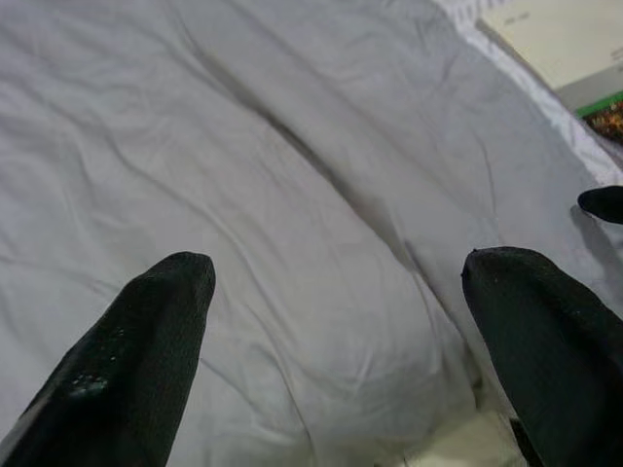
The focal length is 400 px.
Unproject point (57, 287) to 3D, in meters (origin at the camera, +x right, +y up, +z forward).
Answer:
(-0.217, -0.046, 0.333)

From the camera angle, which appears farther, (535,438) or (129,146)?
(129,146)

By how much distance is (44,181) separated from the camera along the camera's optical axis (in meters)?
0.383

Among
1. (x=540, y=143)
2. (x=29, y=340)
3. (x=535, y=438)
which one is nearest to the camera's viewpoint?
(x=535, y=438)

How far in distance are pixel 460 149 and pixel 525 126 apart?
79 mm

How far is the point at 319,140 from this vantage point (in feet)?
1.195

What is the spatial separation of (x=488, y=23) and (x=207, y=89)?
1.096 ft

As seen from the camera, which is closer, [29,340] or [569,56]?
[29,340]

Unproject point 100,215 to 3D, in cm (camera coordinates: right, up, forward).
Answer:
(-19.6, 1.6, 36.3)

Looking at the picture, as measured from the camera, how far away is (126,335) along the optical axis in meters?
0.063

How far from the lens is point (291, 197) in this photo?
1.168ft

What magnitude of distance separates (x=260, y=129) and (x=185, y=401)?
334 mm

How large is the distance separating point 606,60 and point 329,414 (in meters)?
0.469

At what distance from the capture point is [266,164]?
0.372 m

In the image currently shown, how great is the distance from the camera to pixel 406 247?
325 millimetres

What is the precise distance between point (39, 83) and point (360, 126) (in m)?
0.366

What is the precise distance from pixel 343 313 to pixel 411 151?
160 millimetres

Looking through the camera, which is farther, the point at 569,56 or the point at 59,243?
the point at 569,56

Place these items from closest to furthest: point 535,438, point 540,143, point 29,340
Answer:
point 535,438, point 29,340, point 540,143

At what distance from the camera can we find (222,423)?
28.8cm

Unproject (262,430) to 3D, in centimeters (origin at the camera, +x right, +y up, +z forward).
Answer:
(-3.8, -14.6, 29.1)

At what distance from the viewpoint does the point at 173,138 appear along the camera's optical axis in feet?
1.305

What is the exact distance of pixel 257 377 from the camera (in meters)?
0.297
